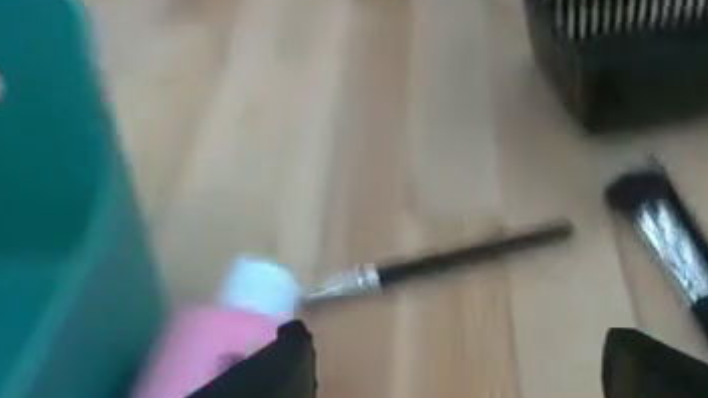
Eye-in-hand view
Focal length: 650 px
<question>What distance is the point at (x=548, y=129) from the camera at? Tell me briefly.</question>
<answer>Around 31.6 centimeters.</answer>
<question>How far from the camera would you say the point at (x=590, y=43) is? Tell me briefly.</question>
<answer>It's 35.9 centimeters away.</answer>
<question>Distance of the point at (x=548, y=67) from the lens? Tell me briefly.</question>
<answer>Approximately 33.1 centimeters.</answer>
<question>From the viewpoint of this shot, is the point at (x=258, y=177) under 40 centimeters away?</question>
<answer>Yes</answer>
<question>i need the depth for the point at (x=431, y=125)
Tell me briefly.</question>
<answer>Somewhere near 33.2 centimeters.</answer>
